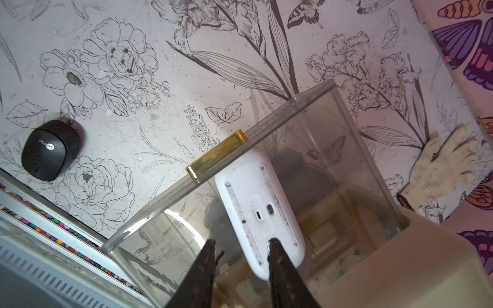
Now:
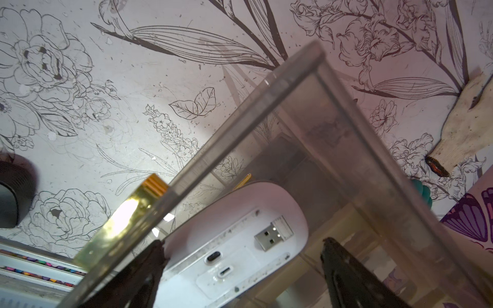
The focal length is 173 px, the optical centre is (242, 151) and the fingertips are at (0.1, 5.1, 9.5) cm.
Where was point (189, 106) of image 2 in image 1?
[219, 113]
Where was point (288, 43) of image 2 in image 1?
[300, 84]
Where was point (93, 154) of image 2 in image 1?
[135, 133]
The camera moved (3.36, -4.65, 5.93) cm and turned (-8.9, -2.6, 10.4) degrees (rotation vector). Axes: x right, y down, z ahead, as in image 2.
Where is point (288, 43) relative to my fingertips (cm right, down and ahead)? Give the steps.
Match in image 1: (300, 84)
Lens distortion: small
With the camera's turn undone = (300, 84) rotated by (8.9, 2.6, -10.4) degrees = (297, 38)
Shift in x = 297 - 288 = 9 px, too small to triangulate
Depth ≈ 24.2 cm
Right of the camera ≈ 6.5 cm
Down from the camera ≈ -14.1 cm
From the fingertips = (right, down, depth) - fingertips = (6.5, -14.1, 24.2) - (0.1, 5.1, 9.5) = (6.4, -19.2, 14.7) cm
Between the fingers? no
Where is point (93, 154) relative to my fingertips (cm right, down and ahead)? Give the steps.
Match in image 1: (135, 133)
Lens distortion: small
With the camera's turn undone = (135, 133) rotated by (8.9, 2.6, -10.4) degrees = (140, 125)
Shift in x = 140 - 93 = 47 px
Pixels from centre = 140 - 242 = -102 px
Depth = (focal length * move right - pixels from centre * move ahead) / shift = (173 * 3.36 - (-102) * 5.93) / 47 = (581.28 - (-604.86)) / 47 = 1186.14 / 47 = 25.2 cm
Right of the camera = (x - centre x) * depth / focal length = (93 - 242) * 25.2 / 173 = -21.7 cm
Down from the camera = (y - centre y) * depth / focal length = (154 - 151) * 25.2 / 173 = 0.4 cm
From the fingertips = (right, down, depth) - fingertips = (-21.7, 0.4, 25.2) - (0.1, 5.1, 9.5) = (-21.8, -4.7, 15.7) cm
Between the fingers? no
